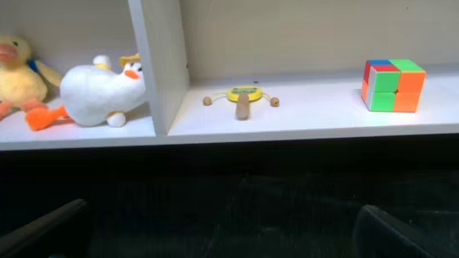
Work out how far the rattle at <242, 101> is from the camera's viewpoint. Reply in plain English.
From the lens, the rattle at <242, 101> is about 36.6 centimetres away.
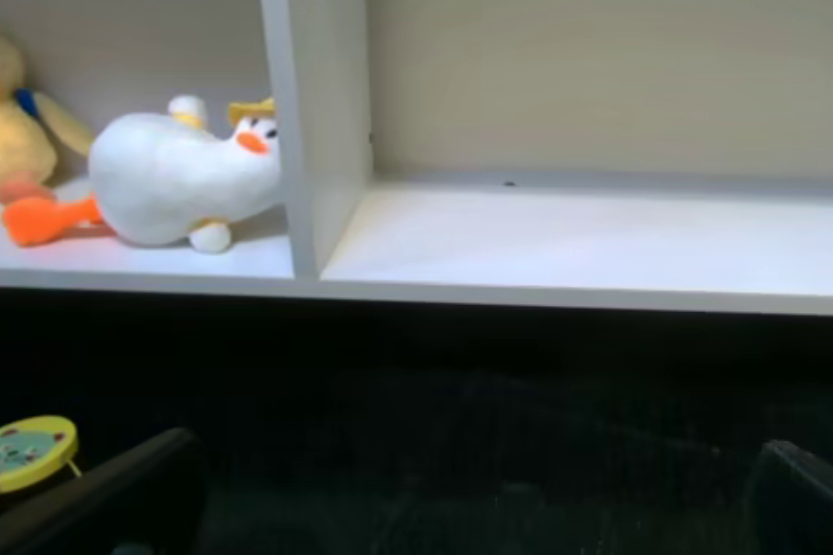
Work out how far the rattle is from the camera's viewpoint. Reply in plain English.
From the lens, the rattle is about 28.8 centimetres away.
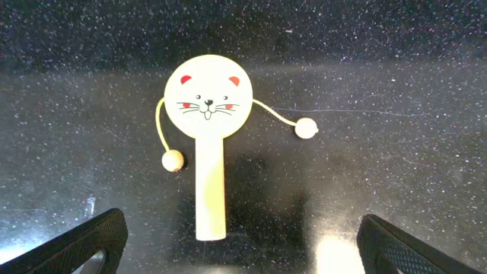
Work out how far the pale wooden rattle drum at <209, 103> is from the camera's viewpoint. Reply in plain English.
From the lens, the pale wooden rattle drum at <209, 103> is about 13.4 centimetres away.
